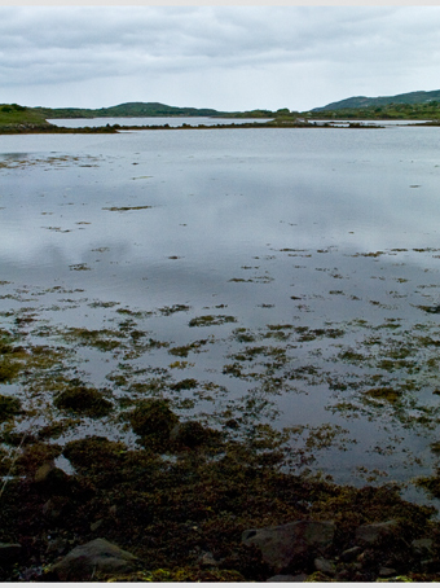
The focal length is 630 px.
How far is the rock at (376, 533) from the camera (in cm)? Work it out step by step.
Edges: (354, 535), (398, 528)
Real size ≈ 36.8 cm
Size in pixels = √((398 − 354)² + (535 − 528)²) = 45 px
Depth = focal length × real size ÷ size in pixels = 630 × 36.8 ÷ 45 = 515.2 cm
